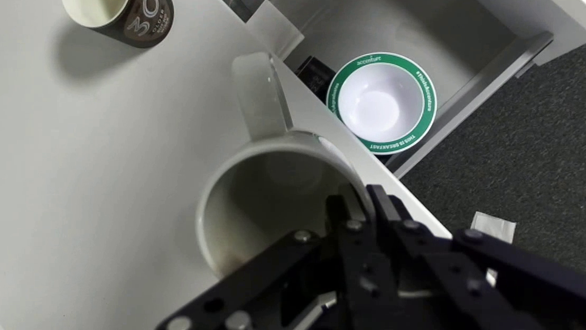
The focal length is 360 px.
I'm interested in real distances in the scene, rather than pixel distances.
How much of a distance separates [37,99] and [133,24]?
0.218 metres

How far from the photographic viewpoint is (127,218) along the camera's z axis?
488 millimetres

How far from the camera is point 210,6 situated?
453 mm

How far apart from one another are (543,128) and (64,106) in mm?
1346

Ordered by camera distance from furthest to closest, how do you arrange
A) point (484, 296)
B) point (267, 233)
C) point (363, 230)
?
point (267, 233), point (363, 230), point (484, 296)

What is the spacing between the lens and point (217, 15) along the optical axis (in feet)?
1.481

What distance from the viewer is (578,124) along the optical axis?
1.185 m

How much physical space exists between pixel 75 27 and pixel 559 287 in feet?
1.909

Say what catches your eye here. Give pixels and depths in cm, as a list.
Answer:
- plain white mug (269, 202): 21.5 cm
- worktop (84, 186): 49.9 cm
- green-rimmed bowl (378, 110): 60.0 cm
- pulled-out drawer (338, 17): 61.5 cm

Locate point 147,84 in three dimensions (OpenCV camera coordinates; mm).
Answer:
(-192, -105, 474)

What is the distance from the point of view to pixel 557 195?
47.52 inches

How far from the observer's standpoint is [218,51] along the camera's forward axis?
1.487ft

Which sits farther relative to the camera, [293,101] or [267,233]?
[293,101]

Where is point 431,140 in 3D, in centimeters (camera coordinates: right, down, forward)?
(20.3, -3.6, 53.2)

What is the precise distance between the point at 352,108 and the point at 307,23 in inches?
6.75

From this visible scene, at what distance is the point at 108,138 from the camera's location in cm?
48.9

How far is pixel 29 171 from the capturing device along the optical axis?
0.515 m

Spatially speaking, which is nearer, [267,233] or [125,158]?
[267,233]
